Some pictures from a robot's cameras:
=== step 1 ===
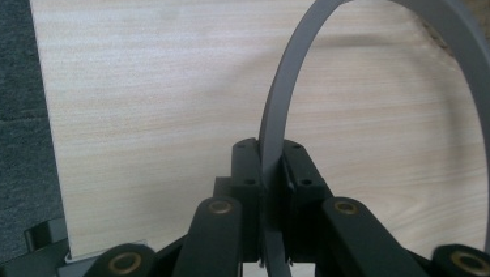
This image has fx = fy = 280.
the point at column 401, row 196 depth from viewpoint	0.22 meters.
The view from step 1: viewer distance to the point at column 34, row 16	0.14 meters.
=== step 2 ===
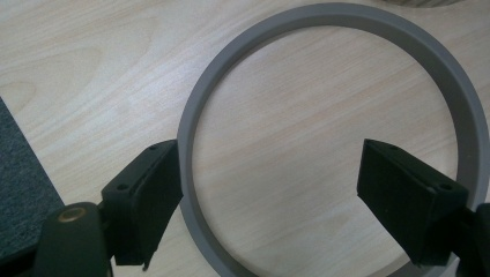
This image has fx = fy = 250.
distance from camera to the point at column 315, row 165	0.18 meters.
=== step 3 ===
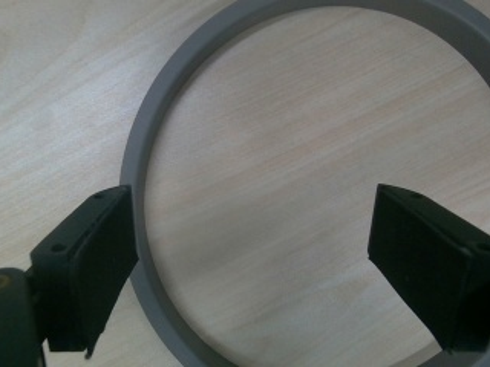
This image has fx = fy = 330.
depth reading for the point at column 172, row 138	0.15 meters.
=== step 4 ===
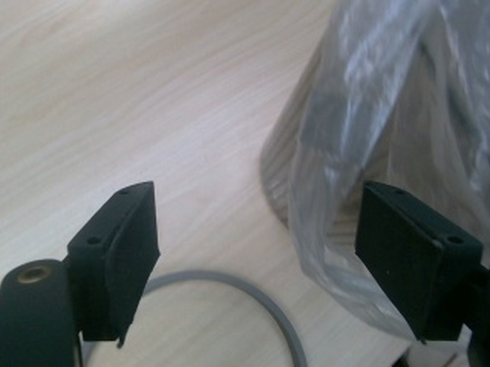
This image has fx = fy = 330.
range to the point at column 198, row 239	0.33 meters.
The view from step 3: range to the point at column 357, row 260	0.17 meters.
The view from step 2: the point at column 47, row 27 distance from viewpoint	0.16 meters.
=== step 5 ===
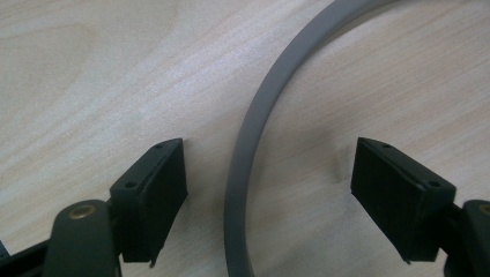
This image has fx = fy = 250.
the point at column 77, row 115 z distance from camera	0.10 meters.
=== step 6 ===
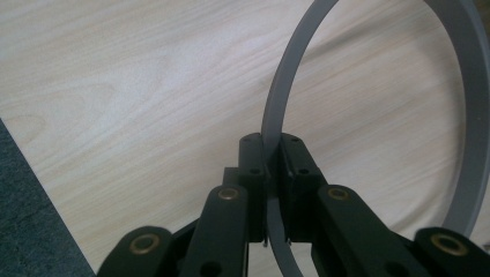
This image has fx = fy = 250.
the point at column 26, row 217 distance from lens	0.78 meters.
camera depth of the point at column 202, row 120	0.18 meters.
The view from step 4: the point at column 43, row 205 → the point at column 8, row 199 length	0.03 meters.
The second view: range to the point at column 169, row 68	0.17 meters.
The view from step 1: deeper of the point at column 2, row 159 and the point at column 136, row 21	The point at column 2, row 159.
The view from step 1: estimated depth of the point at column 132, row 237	0.16 meters.
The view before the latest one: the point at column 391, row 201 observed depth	0.07 meters.
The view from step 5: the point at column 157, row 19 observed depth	0.10 meters.
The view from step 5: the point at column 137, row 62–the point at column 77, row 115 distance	0.03 meters.
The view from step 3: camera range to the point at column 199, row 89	0.15 meters.
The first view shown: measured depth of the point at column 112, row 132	0.15 meters.
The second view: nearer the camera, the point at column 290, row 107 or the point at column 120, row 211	The point at column 120, row 211.
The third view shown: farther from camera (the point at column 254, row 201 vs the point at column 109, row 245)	The point at column 254, row 201.
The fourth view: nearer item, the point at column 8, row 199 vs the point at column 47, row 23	The point at column 8, row 199.
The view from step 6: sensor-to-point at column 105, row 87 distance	0.17 meters.
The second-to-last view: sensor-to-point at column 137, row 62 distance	0.10 meters.
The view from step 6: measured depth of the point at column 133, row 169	0.18 meters.
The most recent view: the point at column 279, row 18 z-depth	0.18 meters.
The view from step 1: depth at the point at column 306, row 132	0.19 meters.
